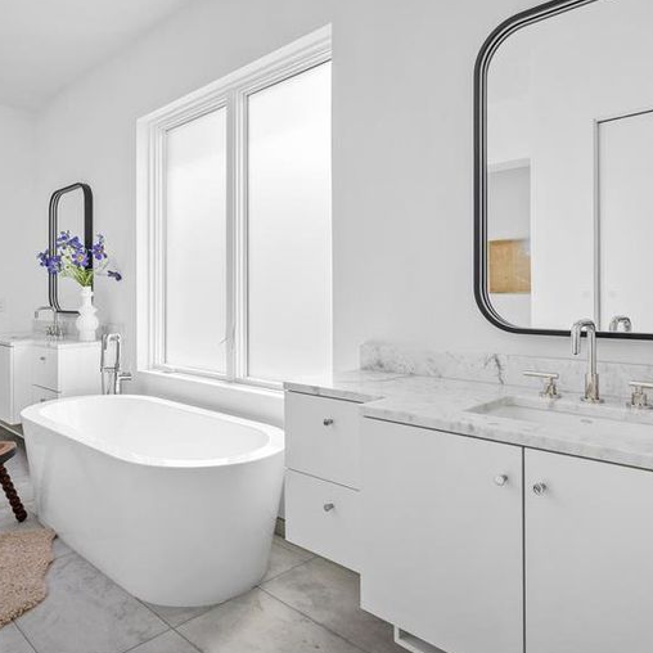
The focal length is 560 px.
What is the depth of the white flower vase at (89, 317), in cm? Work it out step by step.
Edge pixels: (87, 286), (87, 341)
Actual size ≈ 37.9 cm
Size in the image = 341 - 286 = 55 px
Depth = focal length · actual size / size in the image = 560 · 37.9 / 55 = 385.9 cm
